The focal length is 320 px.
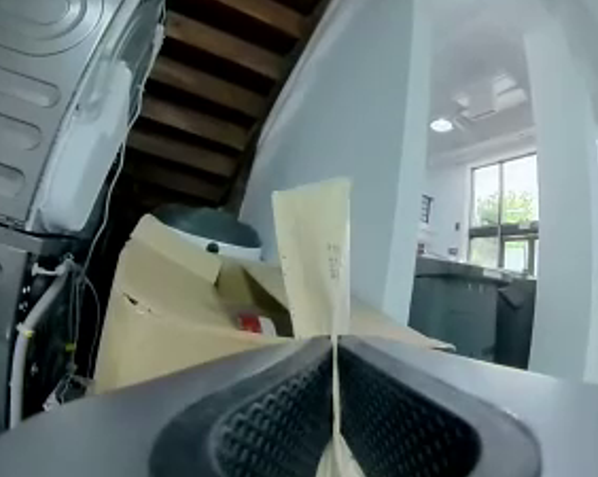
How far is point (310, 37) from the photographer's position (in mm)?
1407

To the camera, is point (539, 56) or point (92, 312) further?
point (539, 56)

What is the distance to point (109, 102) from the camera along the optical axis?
695 millimetres

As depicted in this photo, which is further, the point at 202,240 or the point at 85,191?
the point at 202,240

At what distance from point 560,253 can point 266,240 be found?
4.533 ft

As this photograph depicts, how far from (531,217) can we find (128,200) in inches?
222.57

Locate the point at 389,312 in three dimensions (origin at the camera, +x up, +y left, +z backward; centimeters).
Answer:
(-19.1, -22.4, -79.2)

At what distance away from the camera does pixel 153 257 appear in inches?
29.02

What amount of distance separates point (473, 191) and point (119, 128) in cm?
608.3

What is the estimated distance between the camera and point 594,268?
3.085 feet

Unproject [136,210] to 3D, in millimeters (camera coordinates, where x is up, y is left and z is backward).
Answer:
(167, 1126, -2109)

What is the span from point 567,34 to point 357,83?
1.159 meters

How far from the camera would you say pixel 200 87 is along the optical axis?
5.423 feet

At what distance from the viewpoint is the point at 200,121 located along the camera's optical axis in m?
1.864

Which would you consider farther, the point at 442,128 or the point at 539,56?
the point at 442,128

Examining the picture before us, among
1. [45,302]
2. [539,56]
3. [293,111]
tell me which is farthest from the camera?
[293,111]

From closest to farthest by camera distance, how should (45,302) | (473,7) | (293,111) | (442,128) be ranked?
(45,302)
(293,111)
(473,7)
(442,128)

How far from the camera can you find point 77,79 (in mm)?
540

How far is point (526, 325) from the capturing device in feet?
4.102

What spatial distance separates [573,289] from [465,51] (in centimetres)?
428.4

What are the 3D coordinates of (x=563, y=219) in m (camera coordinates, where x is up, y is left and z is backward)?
(0.042, -1.067, -1.062)

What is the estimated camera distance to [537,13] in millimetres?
1089

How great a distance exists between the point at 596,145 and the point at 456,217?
179.90 inches
